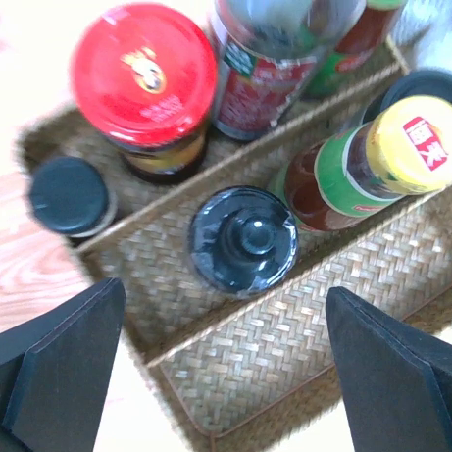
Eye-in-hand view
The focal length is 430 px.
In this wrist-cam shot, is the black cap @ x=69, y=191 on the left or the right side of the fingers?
left
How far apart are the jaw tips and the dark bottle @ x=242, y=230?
about 0.056 m
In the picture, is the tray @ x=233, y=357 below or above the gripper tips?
below
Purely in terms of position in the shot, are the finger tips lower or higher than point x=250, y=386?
higher
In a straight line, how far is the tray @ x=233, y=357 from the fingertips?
about 0.189 m
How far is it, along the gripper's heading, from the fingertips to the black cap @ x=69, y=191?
about 0.074 m
